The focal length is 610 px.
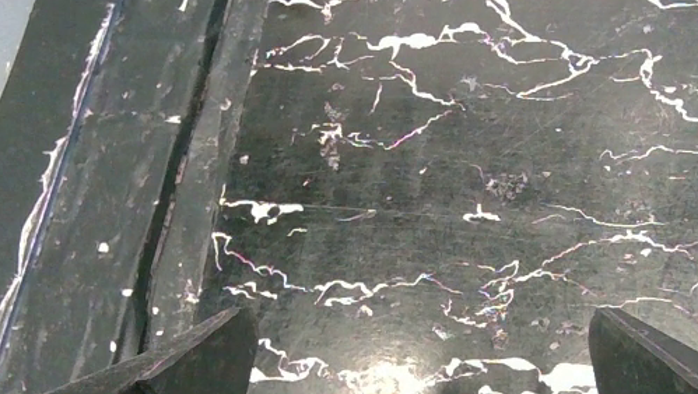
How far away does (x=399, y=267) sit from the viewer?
10.84 inches

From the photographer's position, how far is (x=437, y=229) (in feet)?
0.907

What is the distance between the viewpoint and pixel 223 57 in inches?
13.94

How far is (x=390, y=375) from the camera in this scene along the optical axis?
258 millimetres

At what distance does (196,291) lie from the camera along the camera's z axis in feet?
1.007

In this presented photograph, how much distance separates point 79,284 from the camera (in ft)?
1.072

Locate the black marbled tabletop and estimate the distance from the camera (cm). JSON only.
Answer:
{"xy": [535, 112], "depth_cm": 28.3}

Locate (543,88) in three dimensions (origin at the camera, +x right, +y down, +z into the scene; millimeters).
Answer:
(94, -52, 286)

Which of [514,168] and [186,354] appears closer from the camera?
[186,354]

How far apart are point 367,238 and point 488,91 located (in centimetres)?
9.3

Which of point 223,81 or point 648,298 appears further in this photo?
point 223,81

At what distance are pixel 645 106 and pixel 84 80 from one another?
30.5 cm

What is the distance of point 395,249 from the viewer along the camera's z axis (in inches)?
10.99

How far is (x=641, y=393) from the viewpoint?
0.104 metres

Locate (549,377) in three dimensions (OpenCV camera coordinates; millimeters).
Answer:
(83, 75, 238)

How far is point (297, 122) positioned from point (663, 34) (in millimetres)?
185

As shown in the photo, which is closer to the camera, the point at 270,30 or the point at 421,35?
the point at 421,35

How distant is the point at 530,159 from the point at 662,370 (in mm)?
190
